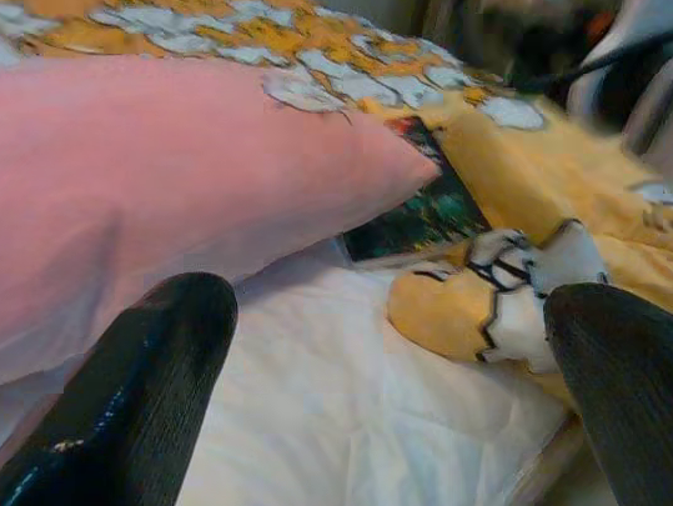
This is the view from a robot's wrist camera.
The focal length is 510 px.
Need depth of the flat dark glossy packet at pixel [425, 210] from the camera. roughly 50.2 centimeters
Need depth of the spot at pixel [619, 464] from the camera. roughly 7.7 centimeters
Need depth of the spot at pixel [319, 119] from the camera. roughly 39.0 centimeters
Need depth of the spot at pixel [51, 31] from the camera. roughly 75.7 centimeters
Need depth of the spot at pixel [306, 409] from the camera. roughly 33.4 centimeters
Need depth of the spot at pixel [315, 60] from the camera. roughly 85.2 centimeters
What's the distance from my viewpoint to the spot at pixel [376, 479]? roughly 32.3 centimeters
